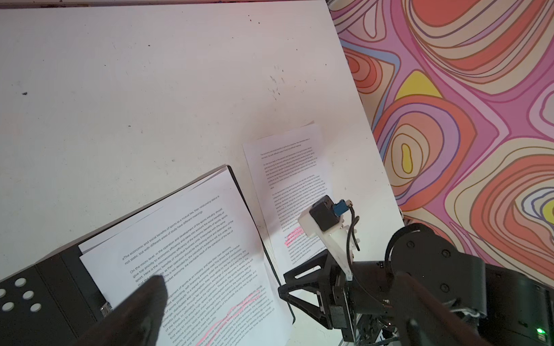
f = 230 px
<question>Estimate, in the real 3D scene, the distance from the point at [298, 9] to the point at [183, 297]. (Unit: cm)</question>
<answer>61.6</answer>
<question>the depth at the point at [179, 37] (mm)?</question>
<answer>363</answer>
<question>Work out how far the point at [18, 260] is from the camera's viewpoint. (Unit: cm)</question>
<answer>23.9</answer>
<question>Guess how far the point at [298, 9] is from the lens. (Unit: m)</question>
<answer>0.546</answer>
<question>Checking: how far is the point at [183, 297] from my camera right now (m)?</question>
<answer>0.331</answer>
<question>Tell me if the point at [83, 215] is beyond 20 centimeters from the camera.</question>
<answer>Yes.</answer>
